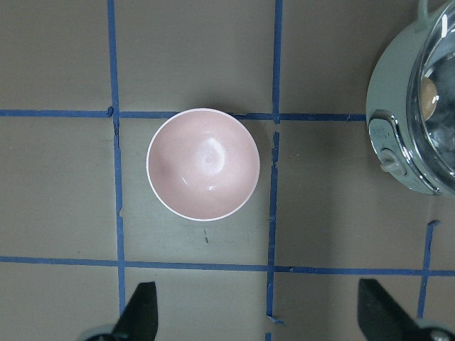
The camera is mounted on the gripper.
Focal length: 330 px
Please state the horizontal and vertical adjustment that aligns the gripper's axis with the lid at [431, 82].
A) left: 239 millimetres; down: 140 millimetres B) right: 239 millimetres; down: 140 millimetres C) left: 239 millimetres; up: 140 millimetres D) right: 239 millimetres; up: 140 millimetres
D

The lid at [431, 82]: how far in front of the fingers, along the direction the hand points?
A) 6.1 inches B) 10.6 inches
B

